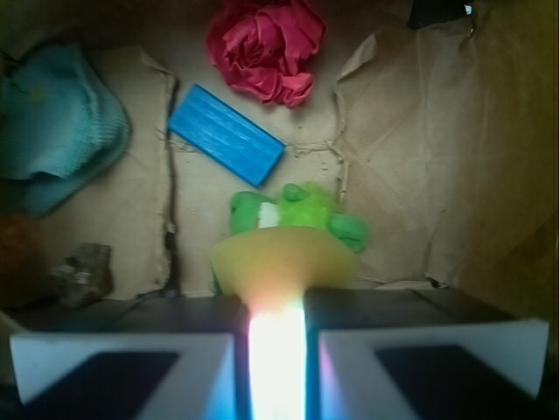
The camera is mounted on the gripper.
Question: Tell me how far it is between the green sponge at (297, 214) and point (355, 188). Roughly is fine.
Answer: 5 centimetres.

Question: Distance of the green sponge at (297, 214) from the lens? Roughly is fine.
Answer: 15 centimetres.

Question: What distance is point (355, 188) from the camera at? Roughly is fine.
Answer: 18 centimetres.

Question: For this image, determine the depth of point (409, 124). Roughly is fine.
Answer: 17 centimetres.

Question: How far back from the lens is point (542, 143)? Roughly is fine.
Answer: 11 centimetres.

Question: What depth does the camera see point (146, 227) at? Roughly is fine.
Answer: 18 centimetres.

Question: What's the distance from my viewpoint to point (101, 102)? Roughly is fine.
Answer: 15 centimetres.

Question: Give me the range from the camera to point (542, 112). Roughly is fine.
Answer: 10 centimetres.

